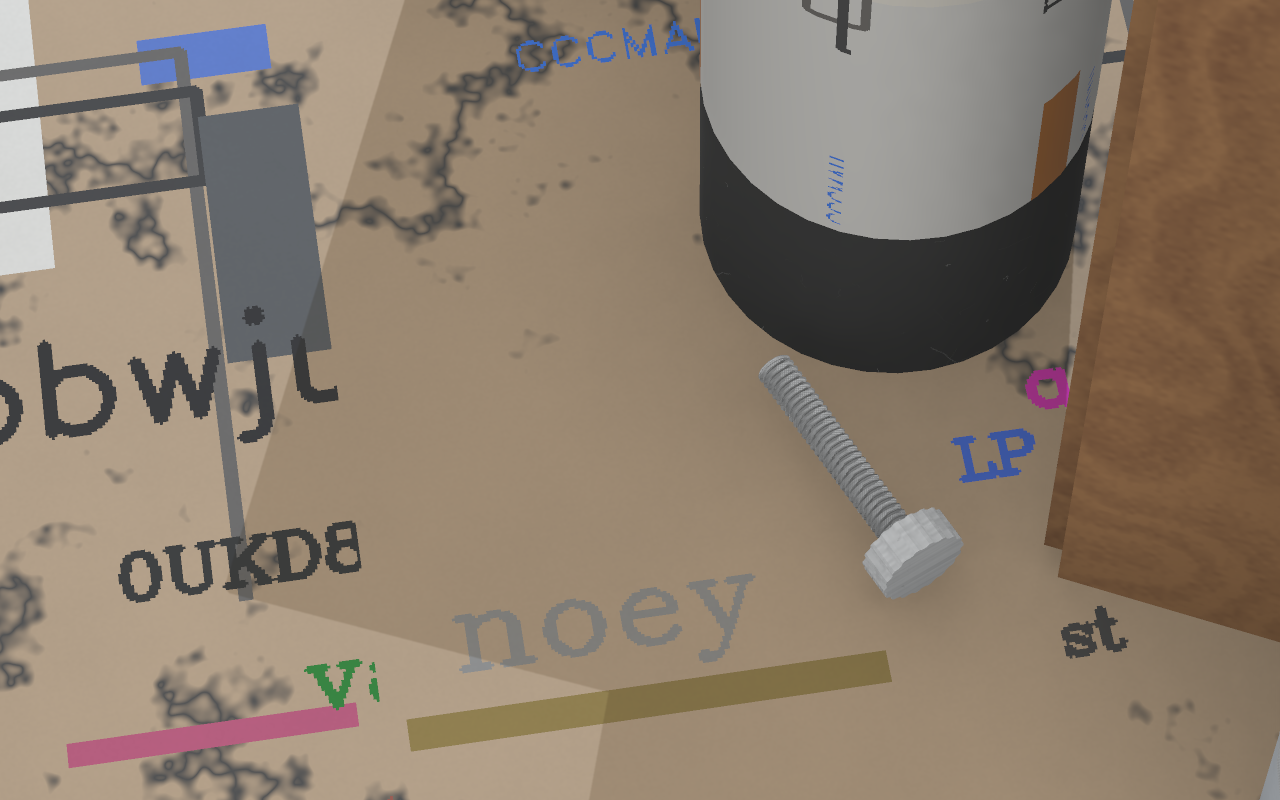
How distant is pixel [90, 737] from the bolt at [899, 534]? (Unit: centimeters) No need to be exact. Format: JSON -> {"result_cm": 12}
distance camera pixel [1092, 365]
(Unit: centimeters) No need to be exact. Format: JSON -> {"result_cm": 58}
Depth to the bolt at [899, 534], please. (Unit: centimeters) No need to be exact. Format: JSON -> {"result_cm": 62}
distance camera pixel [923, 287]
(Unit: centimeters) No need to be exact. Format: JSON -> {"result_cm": 62}
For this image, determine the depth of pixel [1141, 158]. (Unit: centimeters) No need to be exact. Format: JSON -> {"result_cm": 52}
